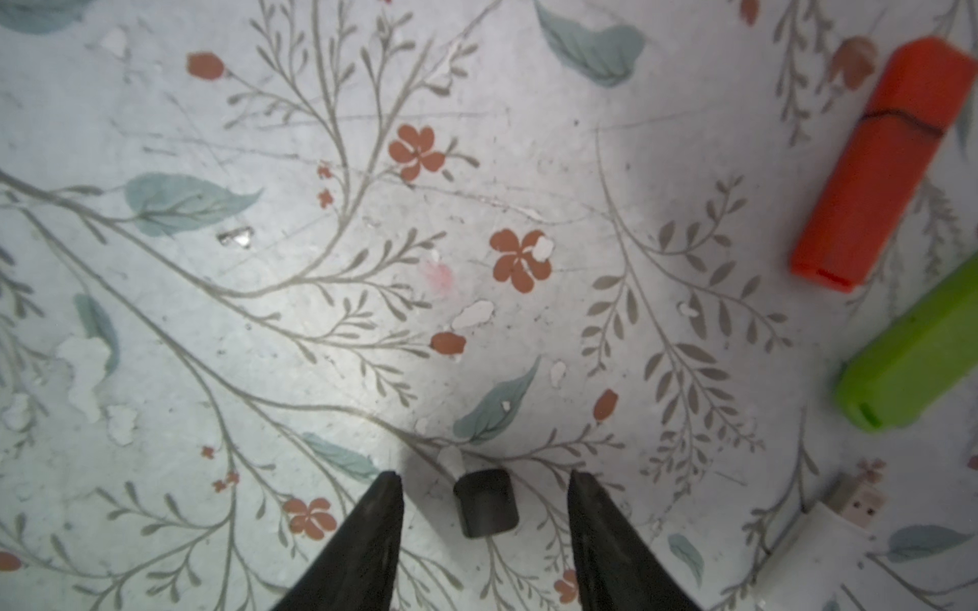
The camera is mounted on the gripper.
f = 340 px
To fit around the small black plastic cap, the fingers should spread 1.6 centimeters.
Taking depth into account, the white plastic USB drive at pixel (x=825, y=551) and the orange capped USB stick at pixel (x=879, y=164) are 10.7 centimeters apart.
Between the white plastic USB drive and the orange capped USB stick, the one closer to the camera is the orange capped USB stick.
